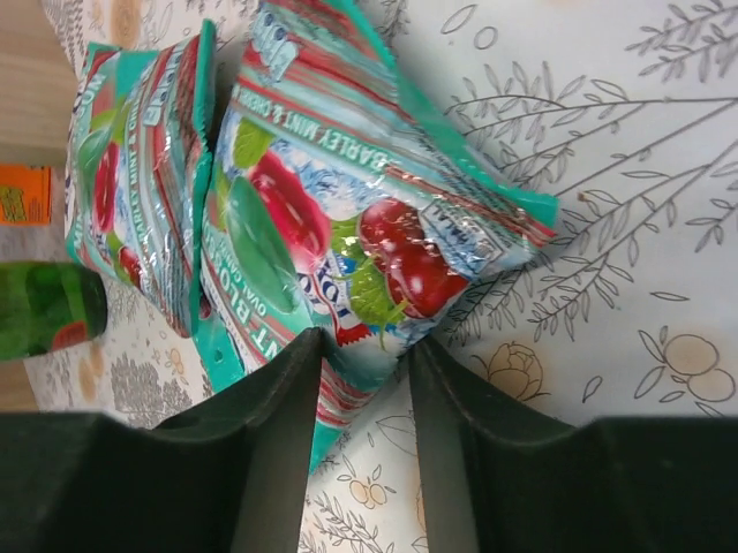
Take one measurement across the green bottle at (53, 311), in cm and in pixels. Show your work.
Real size ≈ 6.1 cm
Edge pixels: (53, 263), (53, 349)
Size in the image = 349 - 263 = 86 px
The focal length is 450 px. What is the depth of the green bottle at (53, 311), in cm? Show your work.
Distance from the camera = focal length · real size / size in the image = 450 · 6.1 / 86 = 31.9 cm
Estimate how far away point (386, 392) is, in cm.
16.5
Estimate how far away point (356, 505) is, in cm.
18.3
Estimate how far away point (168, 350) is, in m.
0.277
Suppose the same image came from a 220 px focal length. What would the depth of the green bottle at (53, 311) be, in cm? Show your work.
Distance from the camera = focal length · real size / size in the image = 220 · 6.1 / 86 = 15.6 cm
